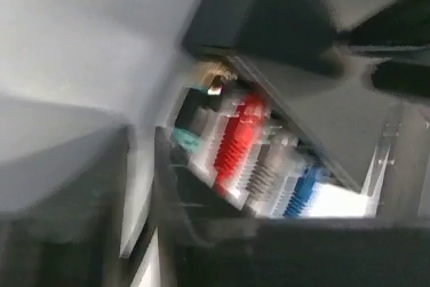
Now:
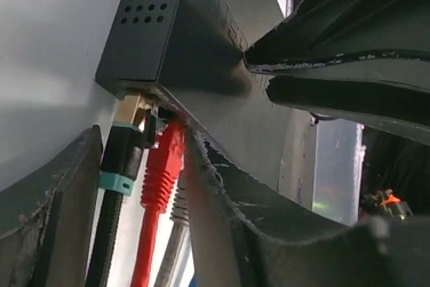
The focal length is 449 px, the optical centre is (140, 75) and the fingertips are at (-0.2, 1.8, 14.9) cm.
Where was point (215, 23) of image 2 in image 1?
[308, 0]
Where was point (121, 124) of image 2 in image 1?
[195, 87]
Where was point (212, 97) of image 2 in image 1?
[295, 74]
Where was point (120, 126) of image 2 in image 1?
[194, 88]
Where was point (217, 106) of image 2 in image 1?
[301, 85]
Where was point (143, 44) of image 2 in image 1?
[224, 12]
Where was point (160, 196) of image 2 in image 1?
[225, 161]
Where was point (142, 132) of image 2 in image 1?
[213, 96]
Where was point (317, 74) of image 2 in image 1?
[423, 60]
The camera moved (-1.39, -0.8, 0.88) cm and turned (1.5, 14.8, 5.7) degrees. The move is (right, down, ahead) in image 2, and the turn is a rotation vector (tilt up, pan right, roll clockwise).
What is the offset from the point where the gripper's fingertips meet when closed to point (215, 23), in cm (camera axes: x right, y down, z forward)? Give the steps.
Match in image 1: (308, 0)
Lens distortion: small
With the camera's turn undone = (308, 0) rotated by (-1.5, -14.8, -5.7) degrees = (178, 6)
Disparity in x = 178 - 215 = -37 px
Pixels from centre = 178 - 140 = 38 px
Depth = (focal length * move right - pixels from centre * move ahead) / disparity = (449 * (-1.39) - 38 * 0.88) / (-37) = (-624.11 - 33.44) / (-37) = -657.55 / (-37) = 17.8 cm
Right of the camera = (x - centre x) * depth / focal length = (215 - 140) * 17.8 / 449 = 3.0 cm
Down from the camera = (y - centre y) * depth / focal length = (23 - 75) * 17.8 / 449 = -2.1 cm
Offset = (right, down, depth) - fingertips = (3.0, -2.1, 17.8) - (-0.2, 1.8, 14.9) = (3.2, -3.9, 2.9) cm
Would closing now pinch that exact spot? no
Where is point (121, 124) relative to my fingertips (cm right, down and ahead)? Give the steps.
Match in image 1: (195, 87)
Lens distortion: small
With the camera's turn undone = (195, 87) rotated by (-1.5, -14.8, -5.7) degrees = (80, 99)
Disparity in x = 80 - 121 = -41 px
Pixels from centre = 80 - 140 = -60 px
Depth = (focal length * move right - pixels from centre * move ahead) / disparity = (449 * (-1.39) - (-60) * 0.88) / (-41) = (-624.11 - (-52.8)) / (-41) = -571.31 / (-41) = 13.9 cm
Right of the camera = (x - centre x) * depth / focal length = (121 - 140) * 13.9 / 449 = -0.6 cm
Down from the camera = (y - centre y) * depth / focal length = (124 - 75) * 13.9 / 449 = 1.5 cm
Offset = (right, down, depth) - fingertips = (-0.6, 1.5, 13.9) - (-0.2, 1.8, 14.9) = (-0.4, -0.3, -1.0) cm
Would closing now pinch that exact spot? yes
